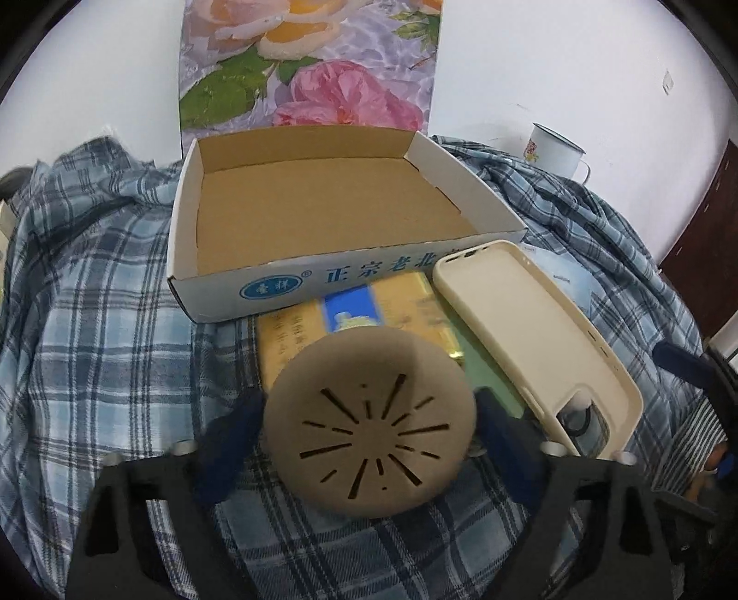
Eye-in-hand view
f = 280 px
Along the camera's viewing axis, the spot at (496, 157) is 285 millimetres out.
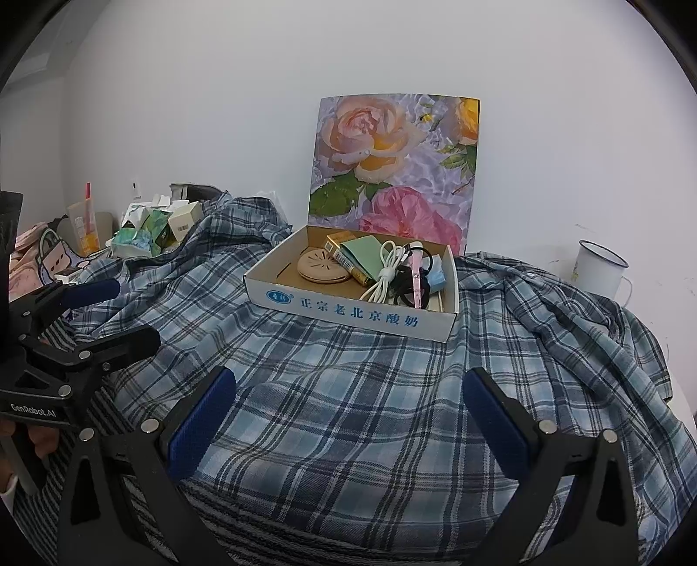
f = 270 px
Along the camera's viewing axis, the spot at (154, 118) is 569 millimetres out.
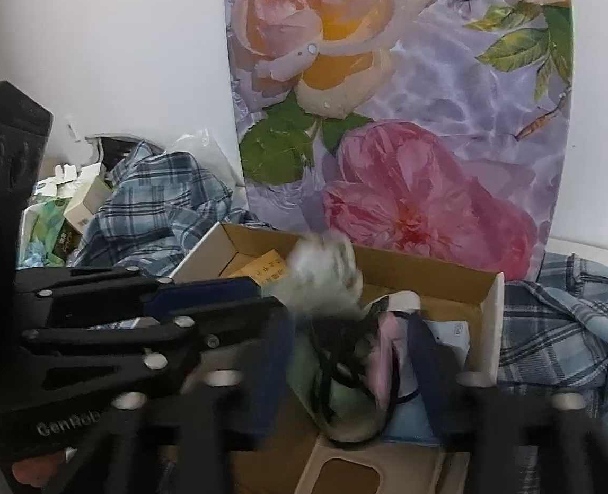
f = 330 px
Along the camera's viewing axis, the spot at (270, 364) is 85 millimetres out.
